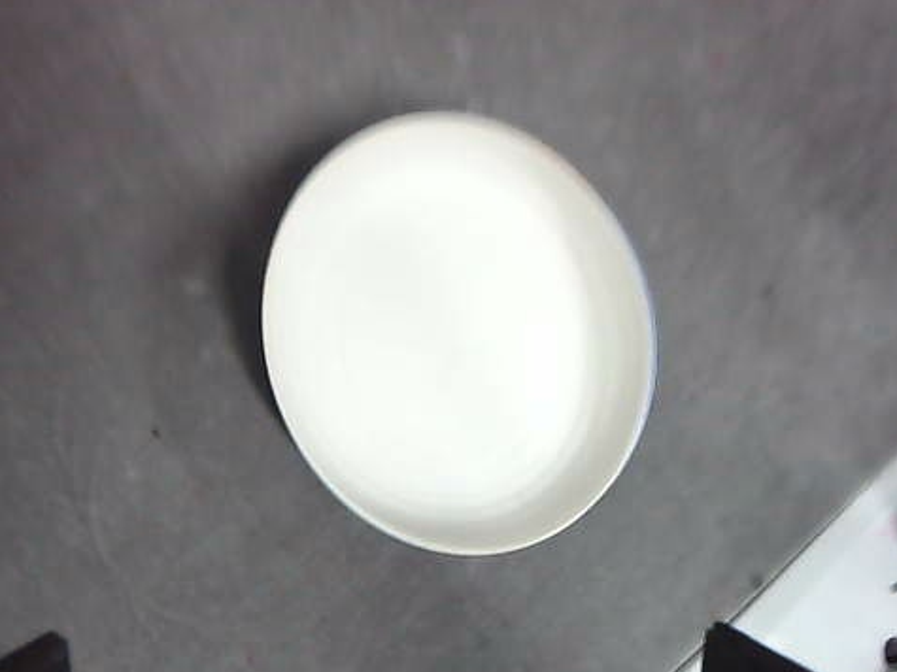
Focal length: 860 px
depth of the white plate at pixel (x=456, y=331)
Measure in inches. 16.8 in
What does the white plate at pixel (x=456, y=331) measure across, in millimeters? 204 mm
